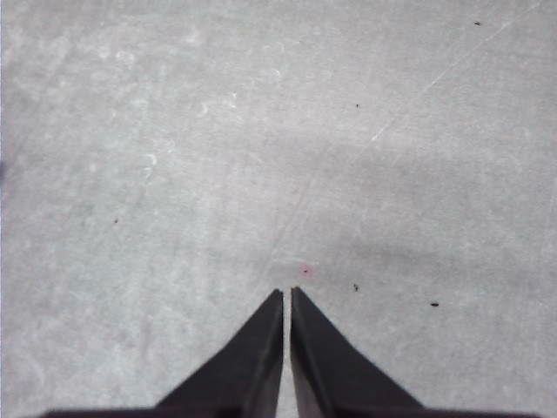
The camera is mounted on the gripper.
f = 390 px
Q1. Looking at this photo, what's the depth of the point at (516,78)? (Unit: millimetres) No need to be exact. Digits only.
A1. 319

Q2. Looking at this photo, what's the depth of the point at (456,326)? (Unit: millimetres) No need to be exact. Digits only.
A2. 261

Q3. Looking at this photo, what's the depth of the point at (147,340)? (Unit: millimetres) No need to be exact. Digits only.
A3. 281

Q4. Looking at this photo, what's the depth of the point at (187,133)? (Unit: millimetres) No need to be exact. Digits only.
A4. 337

